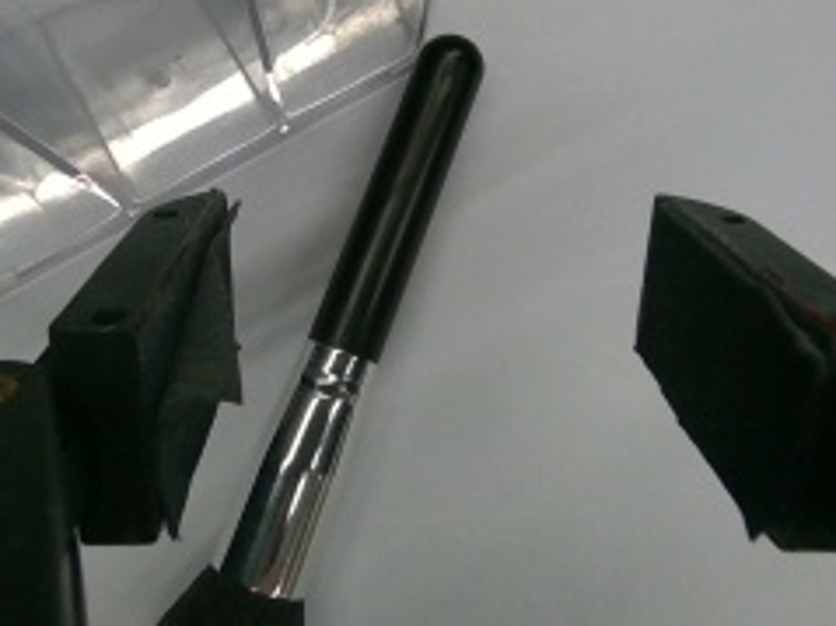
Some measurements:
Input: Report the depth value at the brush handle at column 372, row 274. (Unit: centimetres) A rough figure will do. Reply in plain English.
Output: Seen from the camera, the brush handle at column 372, row 274 lies at a depth of 16 centimetres.
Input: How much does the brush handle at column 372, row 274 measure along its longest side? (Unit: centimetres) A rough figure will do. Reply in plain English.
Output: In real life, the brush handle at column 372, row 274 is about 8 centimetres long.
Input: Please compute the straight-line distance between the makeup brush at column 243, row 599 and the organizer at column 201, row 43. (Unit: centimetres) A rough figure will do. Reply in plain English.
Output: distance from the makeup brush at column 243, row 599 to the organizer at column 201, row 43 is roughly 11 centimetres
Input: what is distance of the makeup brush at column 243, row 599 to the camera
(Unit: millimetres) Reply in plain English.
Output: The makeup brush at column 243, row 599 is at a depth of 147 millimetres.
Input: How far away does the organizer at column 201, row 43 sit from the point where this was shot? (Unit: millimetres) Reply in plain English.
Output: Along the camera's viewing axis, the organizer at column 201, row 43 is 120 millimetres out.
